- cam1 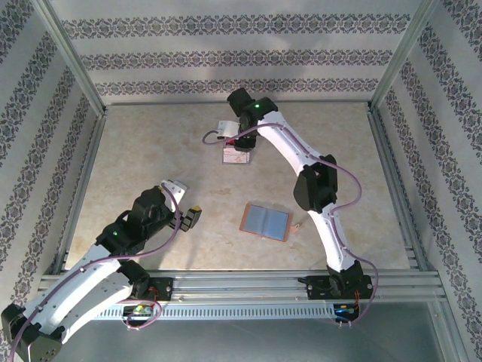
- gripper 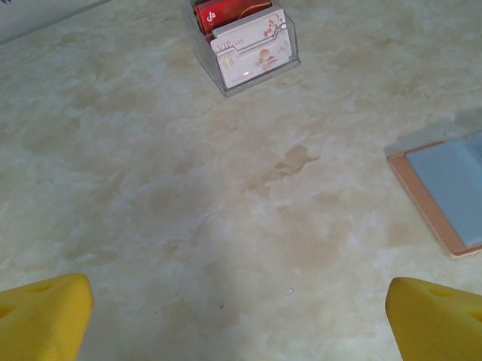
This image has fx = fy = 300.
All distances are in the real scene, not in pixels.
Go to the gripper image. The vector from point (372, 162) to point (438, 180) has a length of 58 mm.
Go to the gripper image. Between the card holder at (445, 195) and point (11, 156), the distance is 456 mm.
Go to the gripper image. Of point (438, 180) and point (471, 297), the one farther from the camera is point (438, 180).
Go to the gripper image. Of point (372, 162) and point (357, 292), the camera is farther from point (372, 162).
